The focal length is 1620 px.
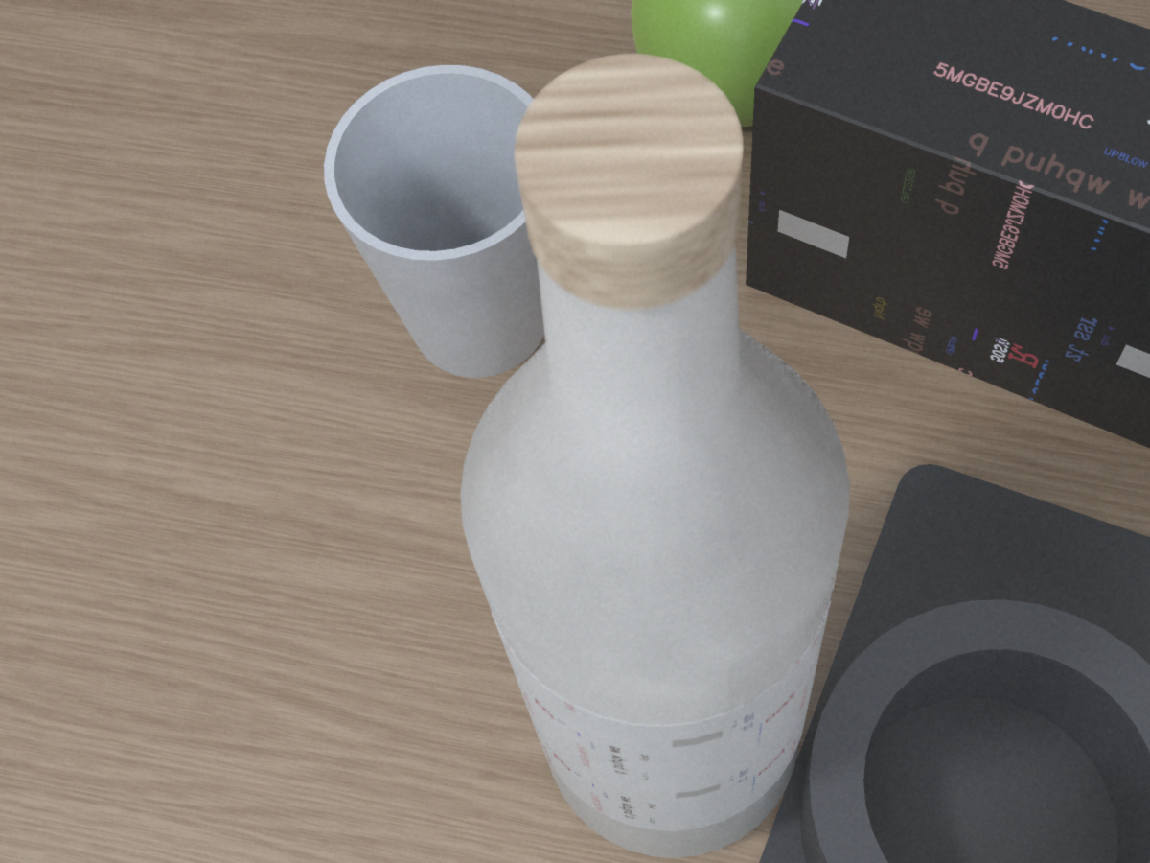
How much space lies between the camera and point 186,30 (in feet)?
2.007

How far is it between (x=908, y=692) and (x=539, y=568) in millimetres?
195

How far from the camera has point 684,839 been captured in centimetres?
44.5

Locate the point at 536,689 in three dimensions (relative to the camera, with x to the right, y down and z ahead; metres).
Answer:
(-0.008, 0.056, 0.351)

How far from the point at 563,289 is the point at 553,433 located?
50 millimetres

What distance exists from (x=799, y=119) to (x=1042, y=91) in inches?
2.58

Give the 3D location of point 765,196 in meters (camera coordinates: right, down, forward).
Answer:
(0.058, -0.072, 0.494)

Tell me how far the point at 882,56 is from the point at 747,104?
9.2cm

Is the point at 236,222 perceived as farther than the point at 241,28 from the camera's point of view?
No

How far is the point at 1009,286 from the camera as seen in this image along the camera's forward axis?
0.472 meters

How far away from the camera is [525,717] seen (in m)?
0.491

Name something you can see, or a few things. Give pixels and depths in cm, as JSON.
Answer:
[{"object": "cup", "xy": [443, 196], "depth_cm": 52.6}]

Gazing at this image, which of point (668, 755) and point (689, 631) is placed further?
point (668, 755)

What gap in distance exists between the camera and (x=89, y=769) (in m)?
0.494

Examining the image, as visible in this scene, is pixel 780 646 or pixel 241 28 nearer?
pixel 780 646

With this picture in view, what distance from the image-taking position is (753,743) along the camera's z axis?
1.213 ft

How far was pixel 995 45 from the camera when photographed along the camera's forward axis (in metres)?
0.447

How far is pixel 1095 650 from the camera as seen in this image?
436mm
